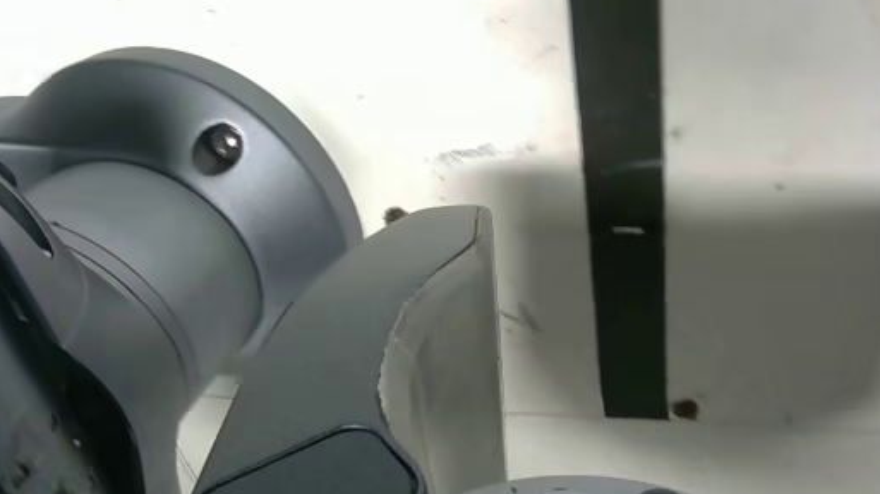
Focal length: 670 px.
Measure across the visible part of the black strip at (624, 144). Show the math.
Real span ≈ 1.9 cm
Edge pixels: (582, 146), (661, 144)
Span in pixels = sqrt((661 - 582)^2 + (146 - 144)^2) = 79 px
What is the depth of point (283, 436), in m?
0.075
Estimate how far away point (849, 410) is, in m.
0.194
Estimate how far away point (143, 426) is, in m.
0.138
